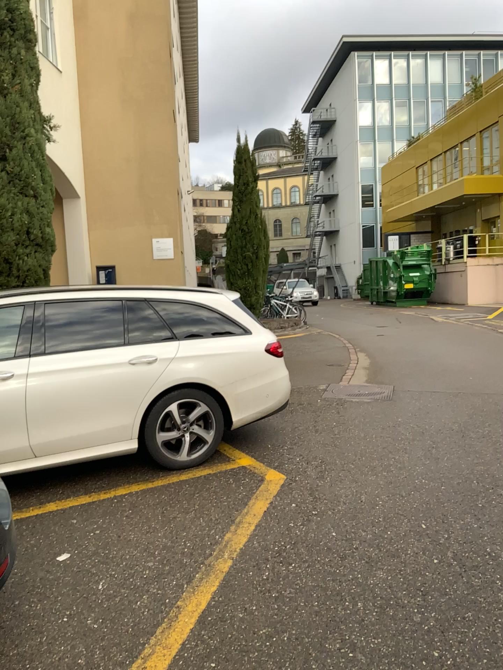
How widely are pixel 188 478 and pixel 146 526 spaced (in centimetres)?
76

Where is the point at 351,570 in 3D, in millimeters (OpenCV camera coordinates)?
(521, 1257, 2898)

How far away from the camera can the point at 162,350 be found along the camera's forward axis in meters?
4.52

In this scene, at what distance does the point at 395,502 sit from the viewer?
3.72 metres

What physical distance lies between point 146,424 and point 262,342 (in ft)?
4.03

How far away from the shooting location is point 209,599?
269cm

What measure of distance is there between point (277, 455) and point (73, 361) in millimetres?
1812

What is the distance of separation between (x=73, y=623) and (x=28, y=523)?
1.21m

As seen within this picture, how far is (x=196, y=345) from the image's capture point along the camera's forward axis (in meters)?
4.71

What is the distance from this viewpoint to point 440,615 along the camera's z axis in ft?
8.29

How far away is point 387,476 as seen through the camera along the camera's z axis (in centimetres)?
415

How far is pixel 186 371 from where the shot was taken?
4.42 meters

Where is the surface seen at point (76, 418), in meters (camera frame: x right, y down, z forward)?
(-1.27, 0.66, 4.08)

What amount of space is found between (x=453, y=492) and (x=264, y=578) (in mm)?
1674

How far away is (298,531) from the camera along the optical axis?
11.0 feet

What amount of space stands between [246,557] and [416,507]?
1240 mm

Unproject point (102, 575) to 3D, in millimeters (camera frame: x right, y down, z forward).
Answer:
(-773, 1296, 2924)

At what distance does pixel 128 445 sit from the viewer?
4.26m
